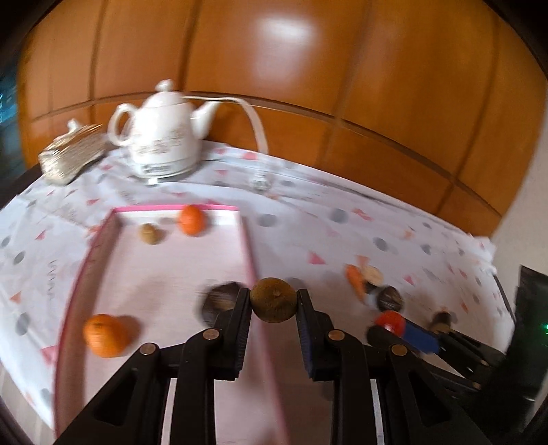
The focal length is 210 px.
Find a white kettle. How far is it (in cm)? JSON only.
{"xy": [161, 134], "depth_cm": 29.2}
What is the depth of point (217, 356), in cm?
6.7
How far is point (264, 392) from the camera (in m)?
0.142
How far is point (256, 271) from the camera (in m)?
0.239
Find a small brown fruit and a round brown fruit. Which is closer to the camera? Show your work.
Small brown fruit: pixel (149, 233), depth ≈ 22.1 cm
Round brown fruit: pixel (273, 300), depth ≈ 10.4 cm
Compare the depths: 10.4 < 22.1
Closer: round brown fruit
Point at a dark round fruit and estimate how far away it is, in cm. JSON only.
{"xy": [221, 299], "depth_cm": 17.2}
